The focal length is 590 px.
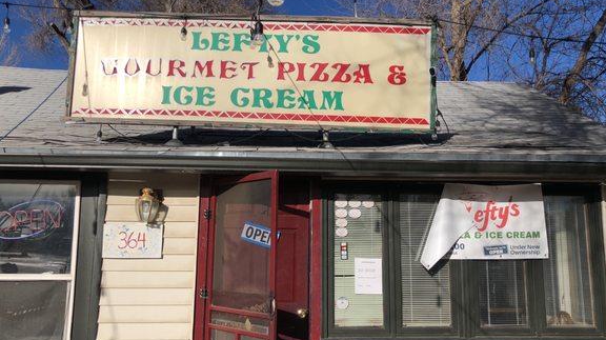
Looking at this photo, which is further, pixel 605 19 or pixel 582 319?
pixel 605 19

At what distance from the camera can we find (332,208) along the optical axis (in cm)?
601

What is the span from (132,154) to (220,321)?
1826 mm

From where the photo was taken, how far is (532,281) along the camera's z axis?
6.01 metres

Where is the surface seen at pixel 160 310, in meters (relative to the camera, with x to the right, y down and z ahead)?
(-1.40, 1.38, 5.78)

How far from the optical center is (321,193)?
19.7 ft

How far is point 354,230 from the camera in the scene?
19.7 feet

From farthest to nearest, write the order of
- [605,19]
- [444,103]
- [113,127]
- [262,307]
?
[605,19], [444,103], [113,127], [262,307]

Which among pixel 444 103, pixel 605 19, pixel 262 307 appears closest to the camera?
pixel 262 307

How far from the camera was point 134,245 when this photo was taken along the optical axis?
230 inches

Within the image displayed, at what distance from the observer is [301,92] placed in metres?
5.99

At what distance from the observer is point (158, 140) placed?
6.05 m

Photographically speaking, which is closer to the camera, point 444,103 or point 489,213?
point 489,213

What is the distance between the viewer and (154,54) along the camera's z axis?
603 cm

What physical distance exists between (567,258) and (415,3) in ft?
31.0

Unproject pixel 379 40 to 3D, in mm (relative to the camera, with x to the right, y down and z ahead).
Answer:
(798, -1354, 6166)

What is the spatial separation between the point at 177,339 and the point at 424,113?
3350 millimetres

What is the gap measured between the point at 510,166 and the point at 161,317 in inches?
144

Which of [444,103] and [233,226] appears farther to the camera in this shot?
[444,103]

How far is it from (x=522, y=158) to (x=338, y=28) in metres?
2.26

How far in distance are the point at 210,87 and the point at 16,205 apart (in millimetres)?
2266

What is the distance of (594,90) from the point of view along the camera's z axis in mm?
12756

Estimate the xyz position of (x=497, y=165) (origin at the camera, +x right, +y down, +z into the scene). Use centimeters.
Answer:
(181, -4, 549)
